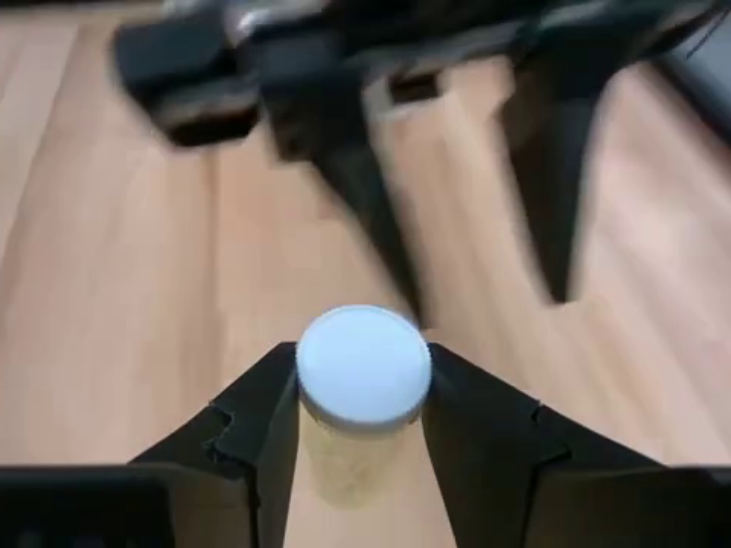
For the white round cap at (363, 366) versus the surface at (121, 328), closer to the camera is the white round cap at (363, 366).
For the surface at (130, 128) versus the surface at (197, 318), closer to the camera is the surface at (197, 318).
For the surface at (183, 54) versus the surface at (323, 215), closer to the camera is the surface at (183, 54).
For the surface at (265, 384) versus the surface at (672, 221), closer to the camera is the surface at (265, 384).
